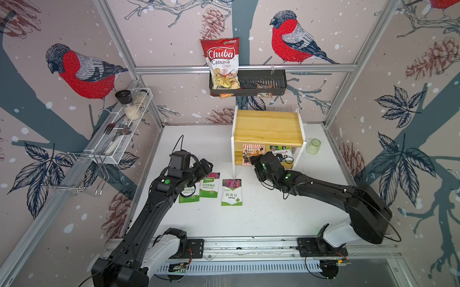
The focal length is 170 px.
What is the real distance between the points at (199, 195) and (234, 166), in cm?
24.6
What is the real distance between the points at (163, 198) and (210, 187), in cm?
44.5
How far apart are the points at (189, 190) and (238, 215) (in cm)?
28.9
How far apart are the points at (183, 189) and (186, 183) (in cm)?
5.1
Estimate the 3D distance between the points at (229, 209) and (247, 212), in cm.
8.7
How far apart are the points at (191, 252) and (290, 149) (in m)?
0.647
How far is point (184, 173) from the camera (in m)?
0.631
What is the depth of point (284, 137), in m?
0.723
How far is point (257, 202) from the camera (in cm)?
88.1
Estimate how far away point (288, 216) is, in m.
0.837
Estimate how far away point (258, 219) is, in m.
0.834
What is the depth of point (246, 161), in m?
0.849
